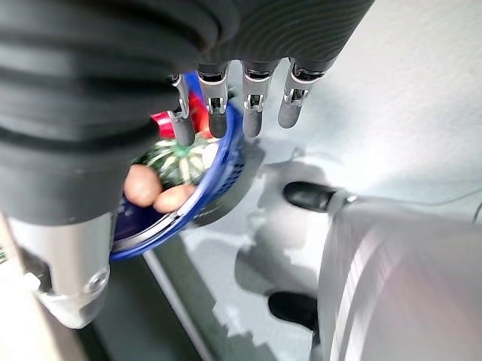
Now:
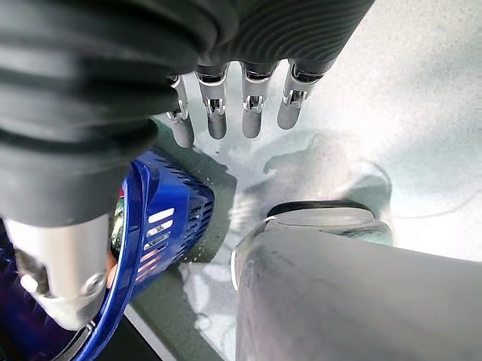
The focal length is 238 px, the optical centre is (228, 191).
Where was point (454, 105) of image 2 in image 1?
[465, 139]
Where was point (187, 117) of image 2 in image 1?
on the gripper
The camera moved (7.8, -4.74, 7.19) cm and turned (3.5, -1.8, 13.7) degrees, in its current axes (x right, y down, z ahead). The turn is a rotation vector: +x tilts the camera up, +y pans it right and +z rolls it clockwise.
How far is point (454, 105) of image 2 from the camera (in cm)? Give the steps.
In image 1: (465, 139)
Lens distortion: small
Corrected for the turn = (465, 139) rotated by (-3.5, 1.8, -13.7) degrees = (458, 97)
Shift in y = 97 − 105 = -8 px, too small to triangulate
Depth ≈ 48.8 cm
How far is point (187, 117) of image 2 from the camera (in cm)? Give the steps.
In image 1: it moves with the camera, so can't triangulate
Depth ≈ 14.9 cm
